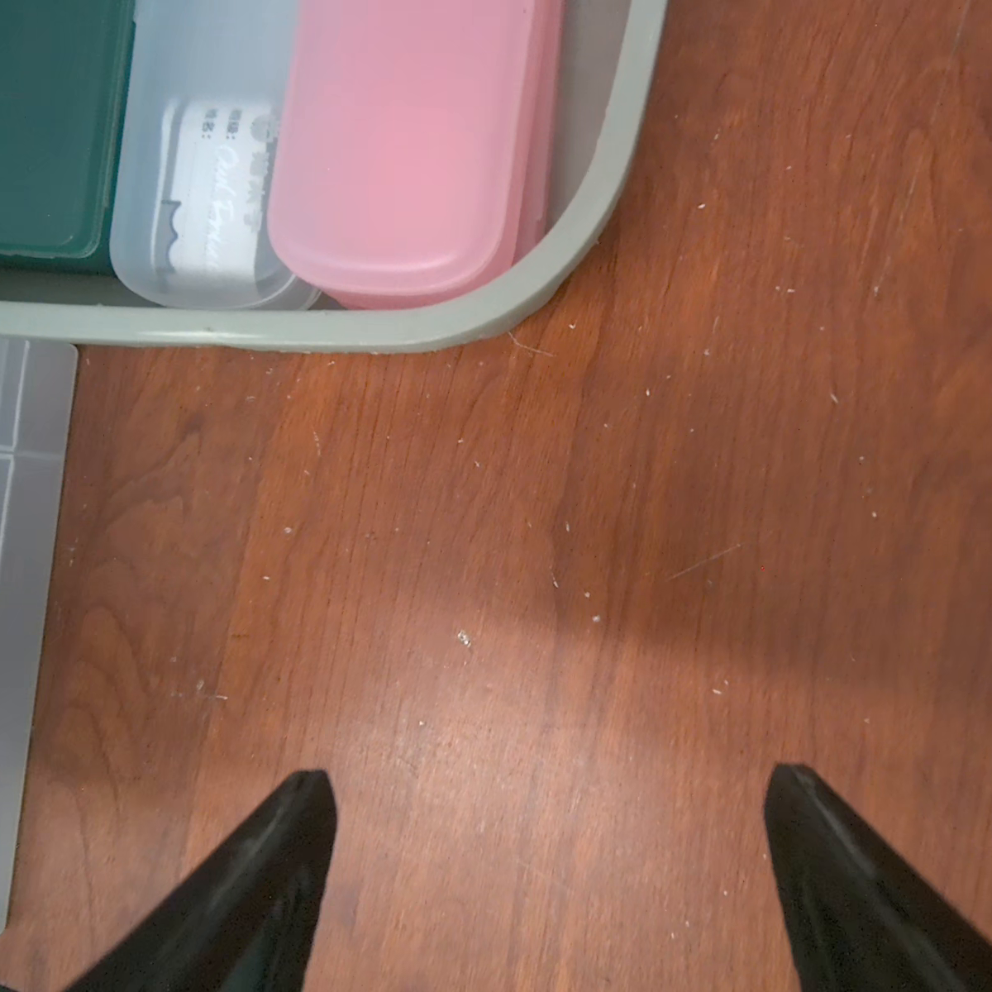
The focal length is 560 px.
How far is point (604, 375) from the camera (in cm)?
19.2
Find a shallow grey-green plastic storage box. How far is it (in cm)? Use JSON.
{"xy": [36, 312], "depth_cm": 14.6}
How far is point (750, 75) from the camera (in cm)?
19.4
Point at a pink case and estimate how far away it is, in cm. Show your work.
Pixel: (422, 84)
Edge pixels: (279, 140), (550, 160)
Size in the image = √((550 − 279)² + (160 − 140)²) = 272 px
Physical size ≈ 7.8 cm
Depth = focal length × physical size ÷ size in the image = 560 × 7.8 ÷ 272 = 16.1 cm
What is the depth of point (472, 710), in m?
0.191
